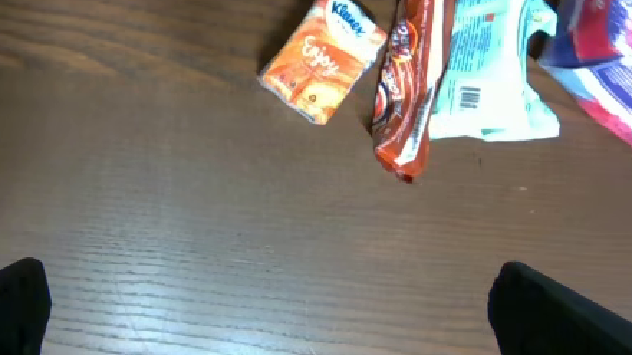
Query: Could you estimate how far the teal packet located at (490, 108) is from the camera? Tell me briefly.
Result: Close to 29.4cm.
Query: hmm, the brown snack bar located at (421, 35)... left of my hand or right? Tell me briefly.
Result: From what I can see, right.
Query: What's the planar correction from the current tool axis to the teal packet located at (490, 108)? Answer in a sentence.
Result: Go 14.2cm right and 4.9cm down.
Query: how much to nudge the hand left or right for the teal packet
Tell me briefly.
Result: 14.2cm right or so.
